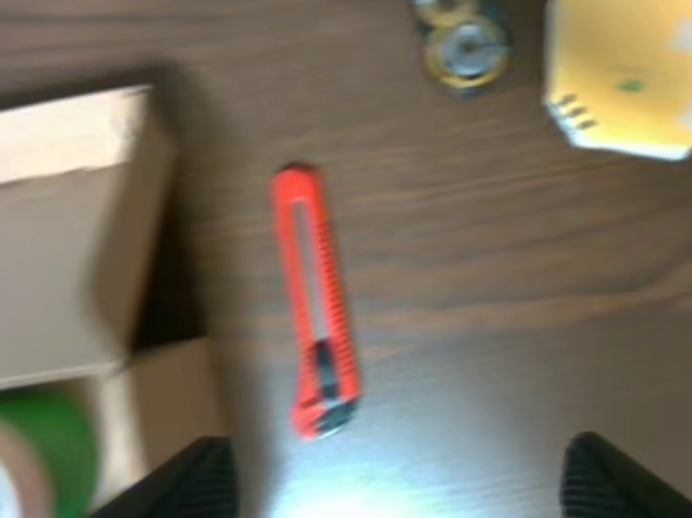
For alignment with the red-and-black cutter at (326, 356), is a rightward move of the end effector required? Return JSON. Answer: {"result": false}
How far must the fingertips go to be at the box at (4, 228)? (Unit: centimeters) Return JSON. Answer: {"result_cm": 28.9}
By how much should the gripper move forward to bring its tips level with the red-and-black cutter at (326, 356)? (Unit: centimeters) Return JSON. Answer: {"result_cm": 19.2}
